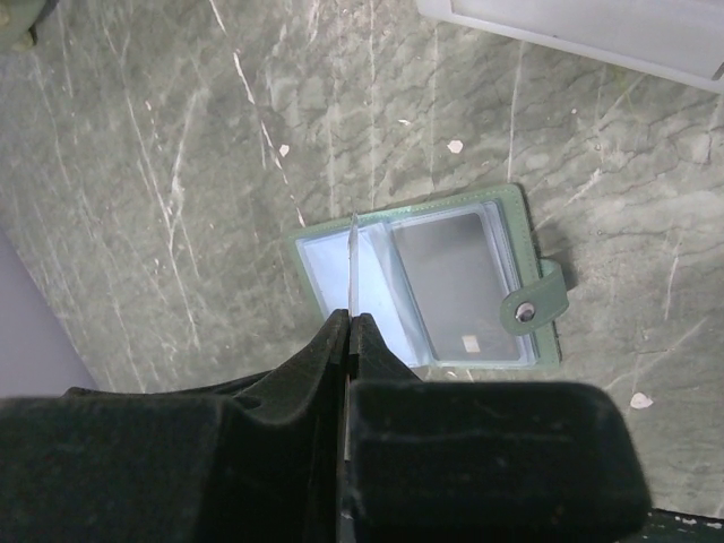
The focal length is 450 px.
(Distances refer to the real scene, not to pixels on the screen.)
The distance from the spot at pixel (200, 199) to the spot at pixel (213, 229) is 2.4 centimeters.
Given the spot at pixel (6, 247) and the spot at pixel (109, 98), the farther one from the lens is the spot at pixel (6, 247).
In this image, the depth of the spot at pixel (213, 229) is roughly 34.5 centimeters.
The distance between the lens and the spot at pixel (143, 160) is 35.6 centimeters.
